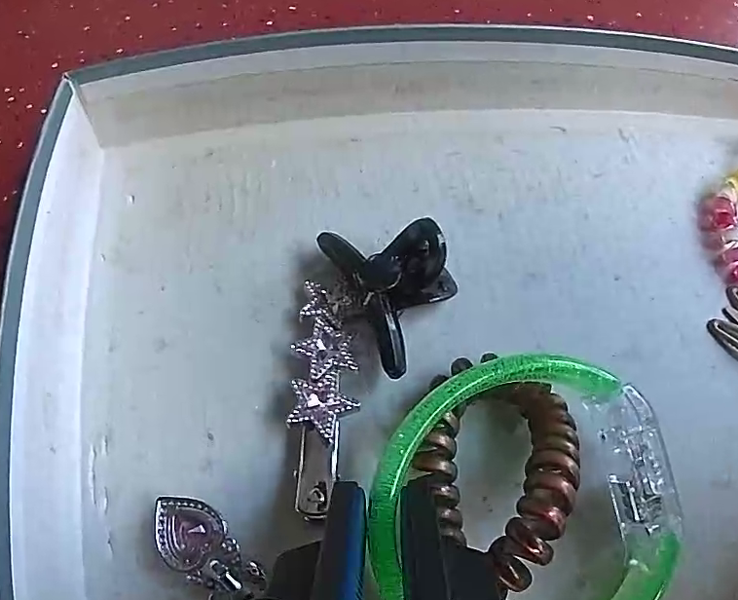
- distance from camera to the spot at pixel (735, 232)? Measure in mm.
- About 164 mm from the camera.
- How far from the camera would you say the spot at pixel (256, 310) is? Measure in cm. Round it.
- 16 cm from the camera.
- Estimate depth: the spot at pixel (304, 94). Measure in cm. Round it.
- That's 18 cm.
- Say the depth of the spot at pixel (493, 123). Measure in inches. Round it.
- It's 7 in away.
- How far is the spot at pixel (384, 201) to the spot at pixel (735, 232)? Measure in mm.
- Close to 111 mm.
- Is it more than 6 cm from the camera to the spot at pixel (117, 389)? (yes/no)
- Yes.
